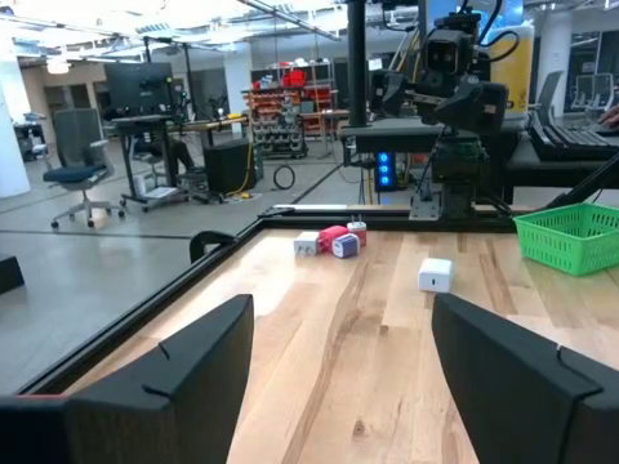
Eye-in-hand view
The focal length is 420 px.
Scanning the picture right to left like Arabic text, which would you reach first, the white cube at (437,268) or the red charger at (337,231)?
the white cube
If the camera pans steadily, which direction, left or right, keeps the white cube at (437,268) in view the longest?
right
